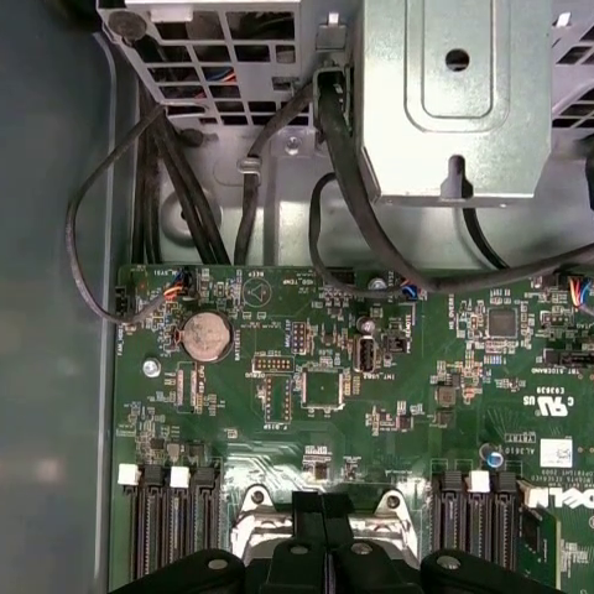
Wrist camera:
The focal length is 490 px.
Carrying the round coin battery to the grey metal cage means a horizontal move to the right in the frame.
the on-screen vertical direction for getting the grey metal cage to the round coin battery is down
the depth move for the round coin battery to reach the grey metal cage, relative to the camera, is closer
